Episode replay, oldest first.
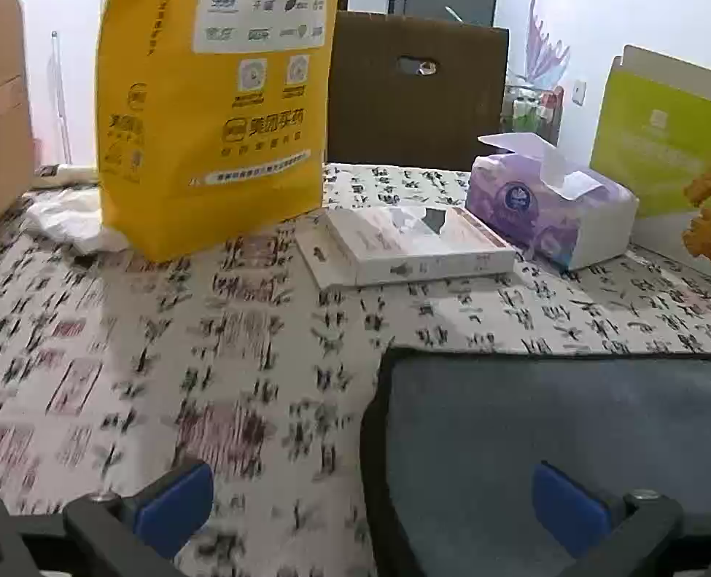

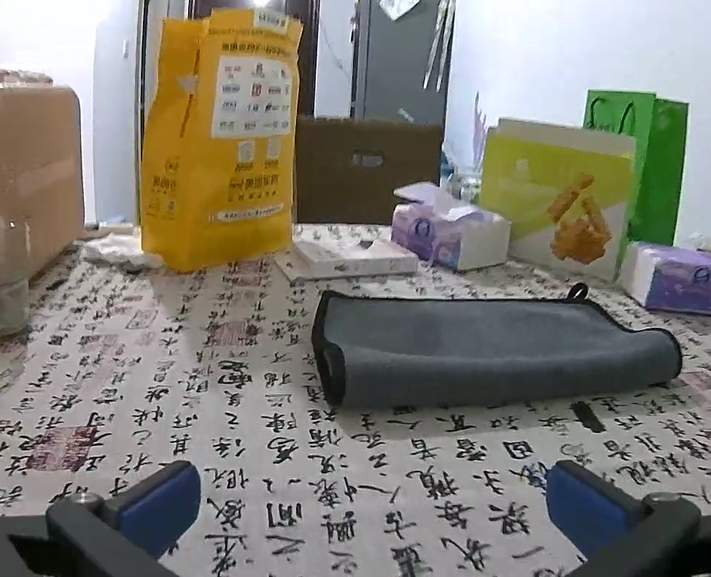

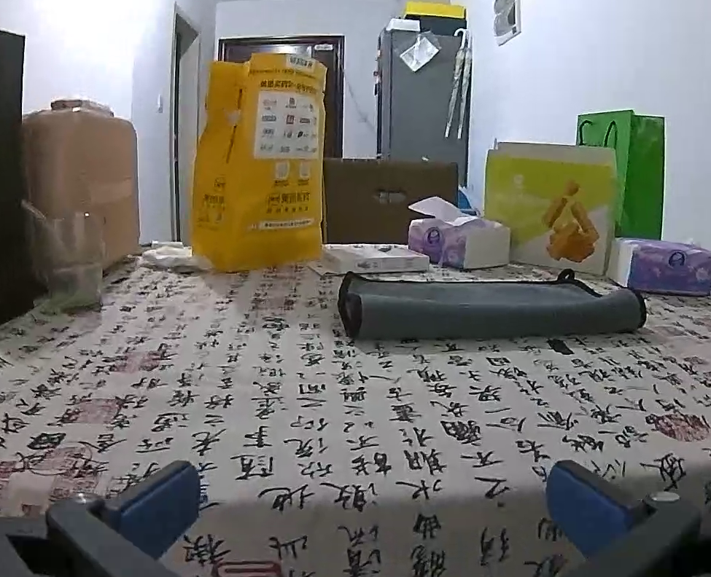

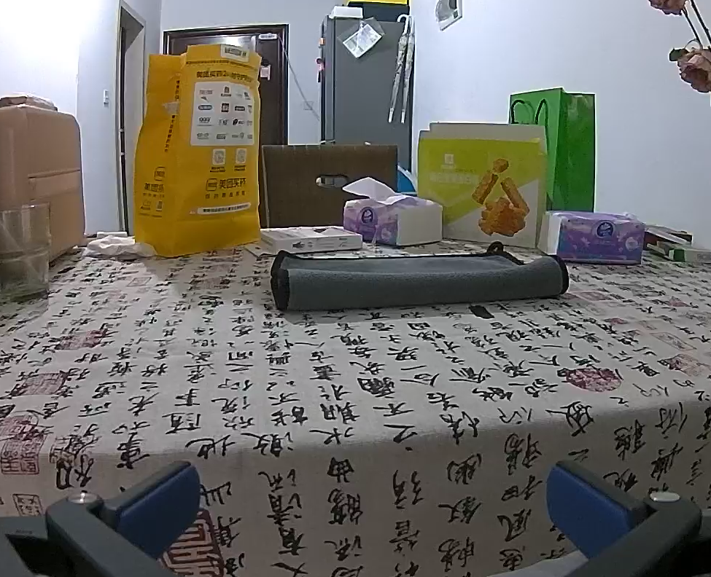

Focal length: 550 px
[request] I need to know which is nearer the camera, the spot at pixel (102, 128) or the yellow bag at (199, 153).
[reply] The yellow bag at (199, 153)
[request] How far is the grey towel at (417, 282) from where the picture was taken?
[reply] 49.9 cm
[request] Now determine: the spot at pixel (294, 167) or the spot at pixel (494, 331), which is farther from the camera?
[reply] The spot at pixel (294, 167)
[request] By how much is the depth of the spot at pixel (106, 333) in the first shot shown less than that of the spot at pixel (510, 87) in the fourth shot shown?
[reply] 159.0 cm
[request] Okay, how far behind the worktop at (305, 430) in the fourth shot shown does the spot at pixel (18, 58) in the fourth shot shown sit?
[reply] 199.2 cm
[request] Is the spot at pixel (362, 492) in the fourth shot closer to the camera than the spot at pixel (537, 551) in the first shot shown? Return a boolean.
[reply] False
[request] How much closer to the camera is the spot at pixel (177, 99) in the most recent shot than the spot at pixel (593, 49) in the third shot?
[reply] 88.9 cm
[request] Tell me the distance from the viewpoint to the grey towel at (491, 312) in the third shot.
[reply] 46.6 cm
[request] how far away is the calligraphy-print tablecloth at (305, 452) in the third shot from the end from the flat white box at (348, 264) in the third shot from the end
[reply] 33.6 cm
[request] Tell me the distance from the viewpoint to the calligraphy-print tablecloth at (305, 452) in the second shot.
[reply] 30.8 cm
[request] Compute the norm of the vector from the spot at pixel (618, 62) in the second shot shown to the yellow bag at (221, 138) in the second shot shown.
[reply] 129.0 cm
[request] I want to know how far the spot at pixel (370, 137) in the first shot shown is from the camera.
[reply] 116.1 cm
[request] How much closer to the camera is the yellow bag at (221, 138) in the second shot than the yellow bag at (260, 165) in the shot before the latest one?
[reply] 14.1 cm
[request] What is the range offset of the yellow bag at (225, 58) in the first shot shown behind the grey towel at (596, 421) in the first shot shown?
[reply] 7.1 cm
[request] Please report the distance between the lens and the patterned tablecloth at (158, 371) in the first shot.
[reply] 29.4 cm
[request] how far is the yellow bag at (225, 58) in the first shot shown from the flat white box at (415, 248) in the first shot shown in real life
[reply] 19.1 cm
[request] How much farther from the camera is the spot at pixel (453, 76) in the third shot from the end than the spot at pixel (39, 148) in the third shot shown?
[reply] 249.6 cm
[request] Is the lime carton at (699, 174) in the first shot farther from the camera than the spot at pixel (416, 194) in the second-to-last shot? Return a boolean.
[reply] False
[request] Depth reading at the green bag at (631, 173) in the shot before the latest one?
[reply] 79.4 cm
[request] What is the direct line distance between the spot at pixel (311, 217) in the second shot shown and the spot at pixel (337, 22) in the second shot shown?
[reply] 377.8 cm
